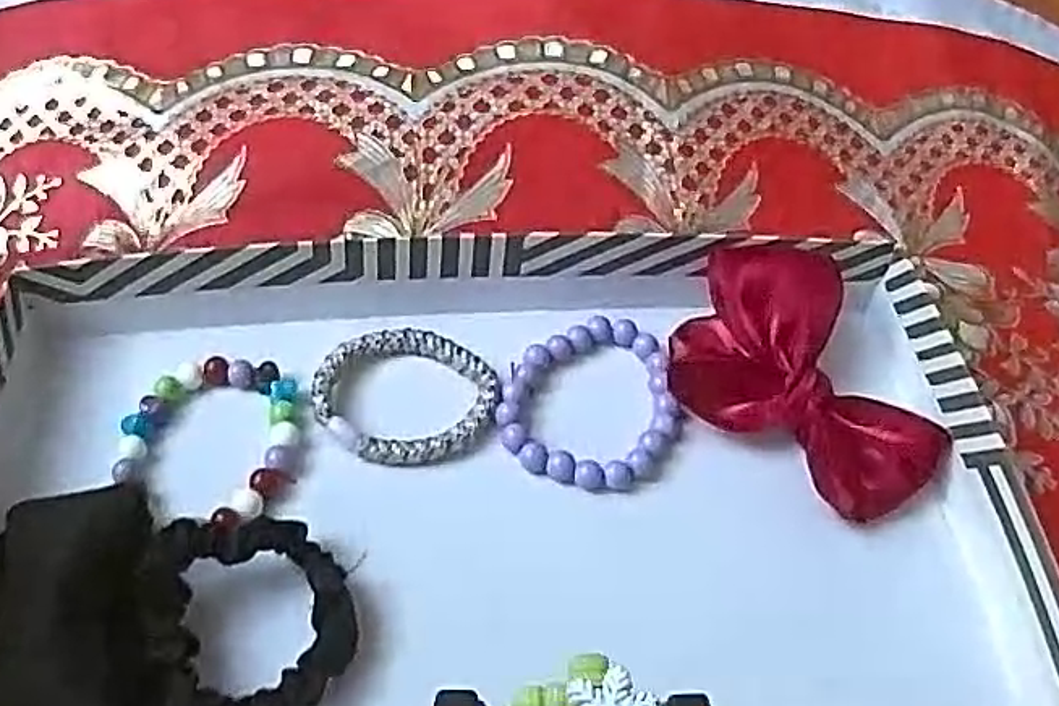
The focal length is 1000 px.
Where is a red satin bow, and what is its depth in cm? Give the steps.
Position in the image: (744, 363)
Edges: (714, 304), (941, 460)
Span in pixels = sqrt((941 - 714)^2 + (460 - 304)^2) = 275 px
Real span ≈ 9.6 cm
Distance from the camera = focal length * real span / span in pixels = 1000 * 9.6 / 275 = 34.9 cm
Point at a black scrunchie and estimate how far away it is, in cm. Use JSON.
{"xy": [177, 546], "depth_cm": 26.4}
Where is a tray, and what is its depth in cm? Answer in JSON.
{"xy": [897, 677], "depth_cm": 29.7}
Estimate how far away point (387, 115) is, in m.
0.382
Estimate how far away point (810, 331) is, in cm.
33.7
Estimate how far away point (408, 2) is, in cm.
40.1
